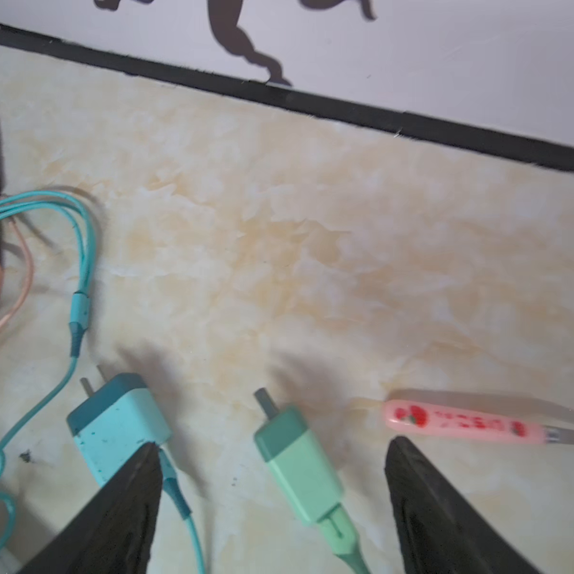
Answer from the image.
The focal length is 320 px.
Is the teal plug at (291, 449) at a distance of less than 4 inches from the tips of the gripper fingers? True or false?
True.

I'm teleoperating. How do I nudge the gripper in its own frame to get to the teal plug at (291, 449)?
0.3 inches right, 2.0 inches down, 1.6 inches forward.

